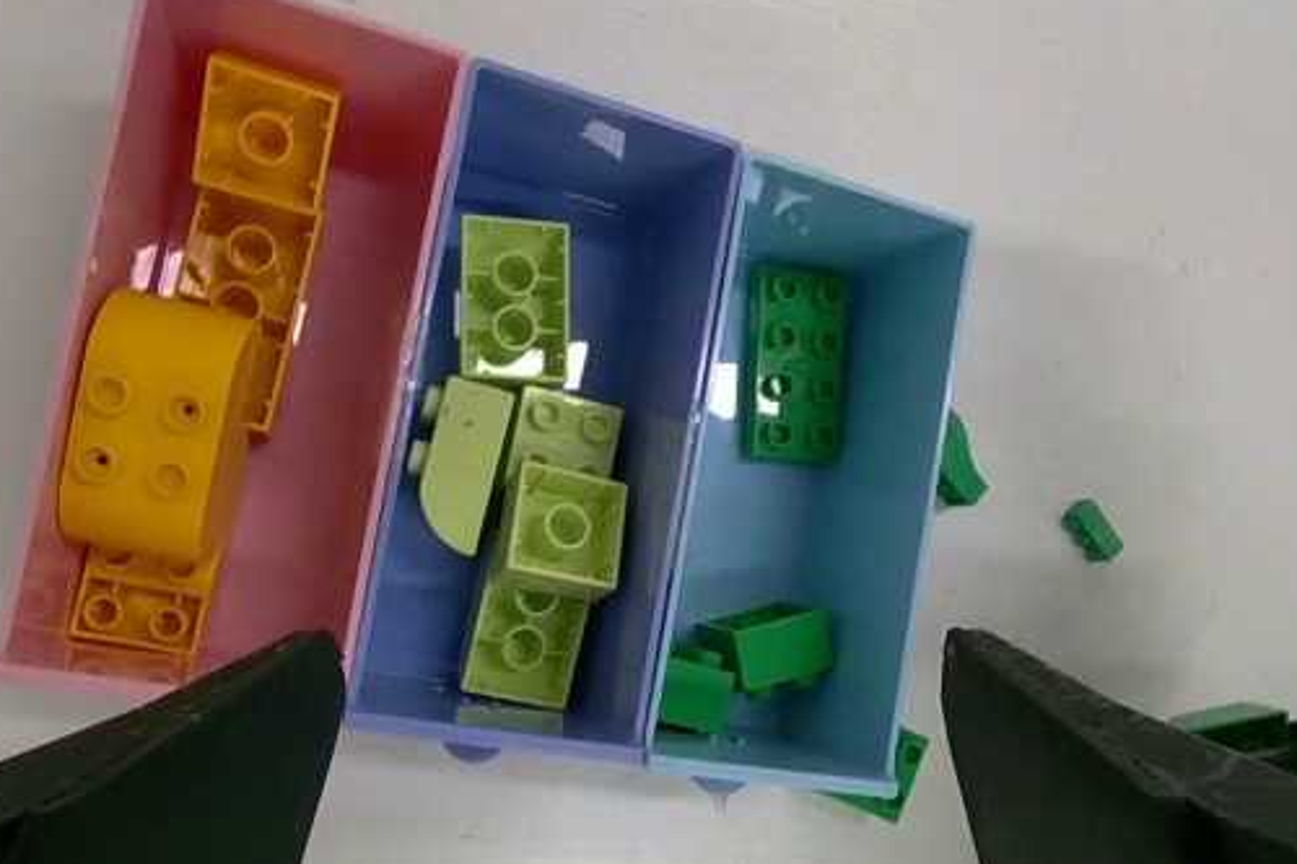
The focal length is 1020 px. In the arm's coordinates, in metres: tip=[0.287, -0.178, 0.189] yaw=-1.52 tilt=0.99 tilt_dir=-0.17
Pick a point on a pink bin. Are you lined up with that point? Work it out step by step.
Pink bin: pixel (356, 400)
Going straight down, the gripper lands at: (484, 630)
Error right in the picture ~ -0.037 m
Error up in the picture ~ 0.069 m
Picture right, in the arm's axes = (cos(yaw), sin(yaw)) = (cos(-1.52), sin(-1.52)) = (0.051, -0.999)
Picture up, in the arm's axes = (-sin(yaw), cos(yaw)) = (0.999, 0.051)
Move = error right * picture right + error up * picture up = -0.037 * (0.051, -0.999) + 0.069 * (0.999, 0.051) = (0.067, 0.040) m
Goal = tip + move = (0.287, -0.178) + (0.067, 0.040) = (0.354, -0.138) m
Length of the move = sqrt(0.067**2 + 0.040**2) = 0.078 m
Lined up (within 0.02 m)? 0.078 >= 0.02, so no
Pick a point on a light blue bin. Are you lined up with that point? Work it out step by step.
Light blue bin: pixel (875, 528)
Going straight down, the gripper lands at: (484, 630)
Error right in the picture ~ 0.116 m
Error up in the picture ~ 0.031 m
Picture right, in the arm's axes = (cos(yaw), sin(yaw)) = (cos(-1.52), sin(-1.52)) = (0.051, -0.999)
Picture up, in the arm's axes = (-sin(yaw), cos(yaw)) = (0.999, 0.051)
Move = error right * picture right + error up * picture up = 0.116 * (0.051, -0.999) + 0.031 * (0.999, 0.051) = (0.037, -0.114) m
Goal = tip + move = (0.287, -0.178) + (0.037, -0.114) = (0.324, -0.292) m
Length of the move = sqrt(0.037**2 + (-0.114)**2) = 0.120 m
Lined up (within 0.02 m)? 0.120 >= 0.02, so no
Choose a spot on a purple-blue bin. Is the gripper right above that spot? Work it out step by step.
Purple-blue bin: pixel (629, 242)
Going straight down, the gripper lands at: (484, 630)
Error right in the picture ~ 0.047 m
Error up in the picture ~ 0.126 m
Picture right, in the arm's axes = (cos(yaw), sin(yaw)) = (cos(-1.52), sin(-1.52)) = (0.051, -0.999)
Picture up, in the arm's axes = (-sin(yaw), cos(yaw)) = (0.999, 0.051)
Move = error right * picture right + error up * picture up = 0.047 * (0.051, -0.999) + 0.126 * (0.999, 0.051) = (0.128, -0.041) m
Goal = tip + move = (0.287, -0.178) + (0.128, -0.041) = (0.415, -0.219) m
Length of the move = sqrt(0.128**2 + (-0.041)**2) = 0.134 m
Lined up (within 0.02 m)? 0.134 >= 0.02, so no
